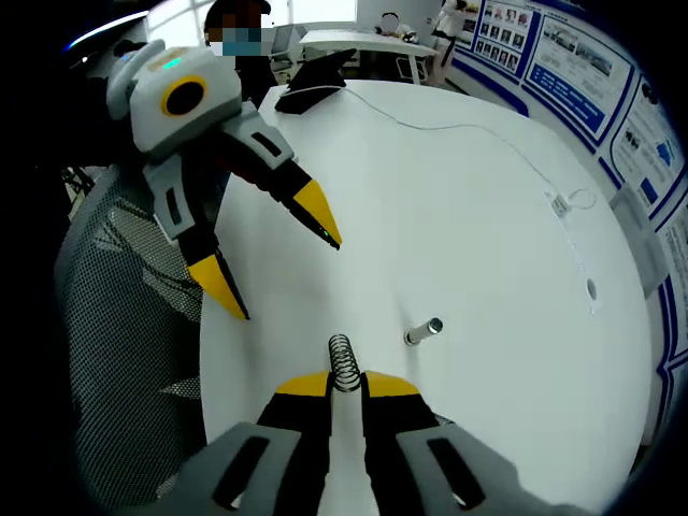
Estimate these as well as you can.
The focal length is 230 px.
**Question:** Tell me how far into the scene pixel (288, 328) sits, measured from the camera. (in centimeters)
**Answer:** 20.2 centimetres or so.

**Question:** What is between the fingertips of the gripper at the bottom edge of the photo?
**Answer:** A metal coil spring

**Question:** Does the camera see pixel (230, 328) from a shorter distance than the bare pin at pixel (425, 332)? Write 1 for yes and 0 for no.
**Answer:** 0

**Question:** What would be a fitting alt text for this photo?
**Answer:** Two robotic grippers with yellow-tipped fingers work over a white table in an office-like room.

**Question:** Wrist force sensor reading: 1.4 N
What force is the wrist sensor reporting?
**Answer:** The wrist sensor is reporting a force of 1.4 N.

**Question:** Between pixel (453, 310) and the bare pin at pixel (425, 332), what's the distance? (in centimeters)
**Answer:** Just about 7.9 centimetres.

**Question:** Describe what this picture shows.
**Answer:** A wrist-camera view of a white table shows a gripper at the bottom with a coil spring at its fingertips, a small upright metal pin nearby, a second gripper at the upper left, and people and wall posters in the background.

